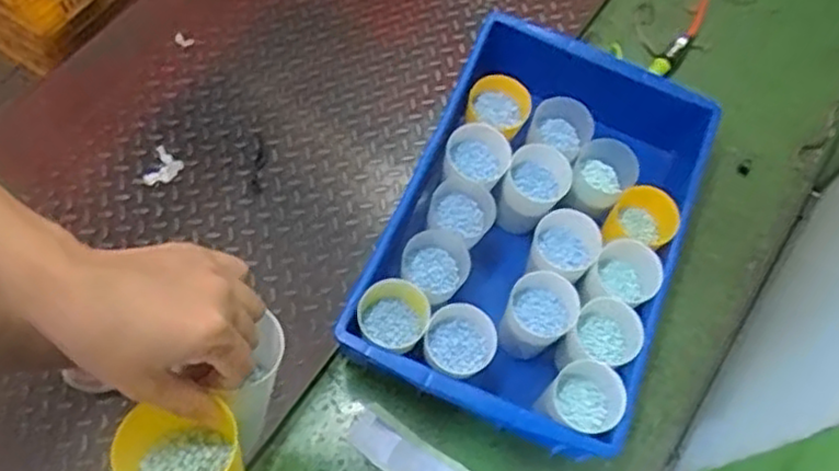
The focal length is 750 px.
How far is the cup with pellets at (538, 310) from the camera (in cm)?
74.5
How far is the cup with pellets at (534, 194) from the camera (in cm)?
78.7
